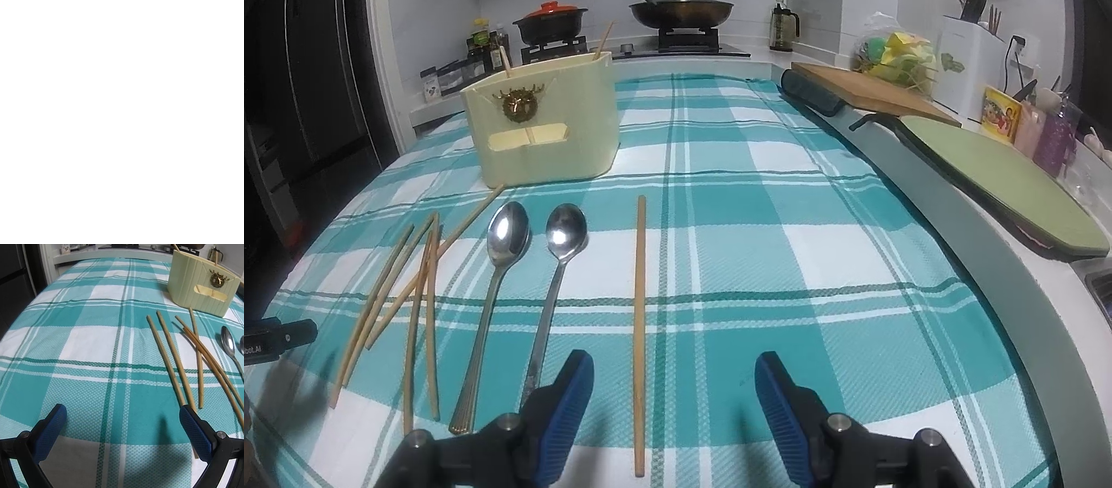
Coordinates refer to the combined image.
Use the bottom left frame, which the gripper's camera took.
Is the tabletop @ (84, 340) at less than 0.39 metres from the camera? Yep.
Tell me which of the spot at (131, 255) and the spot at (29, 336) is more distant from the lens. The spot at (131, 255).
What's the range from the camera to the spot at (71, 315) in m? 0.24 metres.
Which of the spot at (89, 333) and the spot at (108, 415) is the camera farther from? The spot at (89, 333).
